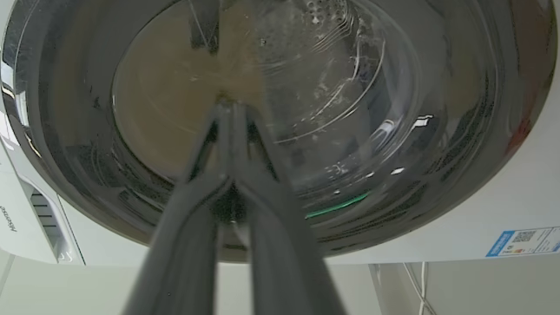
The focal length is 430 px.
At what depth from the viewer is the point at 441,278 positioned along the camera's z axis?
118.8cm

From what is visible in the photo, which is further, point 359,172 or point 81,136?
point 359,172

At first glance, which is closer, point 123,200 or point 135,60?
point 135,60

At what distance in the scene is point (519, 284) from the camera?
88.0 centimetres

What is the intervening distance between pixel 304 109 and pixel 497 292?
2.218 feet

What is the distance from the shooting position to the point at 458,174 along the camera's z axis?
1.611 feet

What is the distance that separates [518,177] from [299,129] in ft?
0.903

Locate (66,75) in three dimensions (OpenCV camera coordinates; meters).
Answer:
(-0.184, -0.069, 0.345)

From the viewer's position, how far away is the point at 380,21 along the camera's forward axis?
1.232ft

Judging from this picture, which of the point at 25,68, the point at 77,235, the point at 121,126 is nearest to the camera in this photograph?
the point at 25,68

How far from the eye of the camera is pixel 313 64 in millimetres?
470

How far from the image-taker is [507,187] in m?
0.579

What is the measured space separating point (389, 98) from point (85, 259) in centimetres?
44.8

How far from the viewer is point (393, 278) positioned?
4.927ft

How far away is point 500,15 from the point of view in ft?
1.140

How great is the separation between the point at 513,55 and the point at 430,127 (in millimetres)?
109

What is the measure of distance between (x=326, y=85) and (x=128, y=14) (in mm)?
247

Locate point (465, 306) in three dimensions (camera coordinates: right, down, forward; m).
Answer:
(0.415, 0.333, 1.081)

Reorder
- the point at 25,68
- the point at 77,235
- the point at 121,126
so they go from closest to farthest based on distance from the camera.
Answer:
the point at 25,68, the point at 121,126, the point at 77,235

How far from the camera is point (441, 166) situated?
48.6 cm

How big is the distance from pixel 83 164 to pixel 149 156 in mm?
77

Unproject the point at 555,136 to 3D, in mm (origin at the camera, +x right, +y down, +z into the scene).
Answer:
(313, -26, 528)
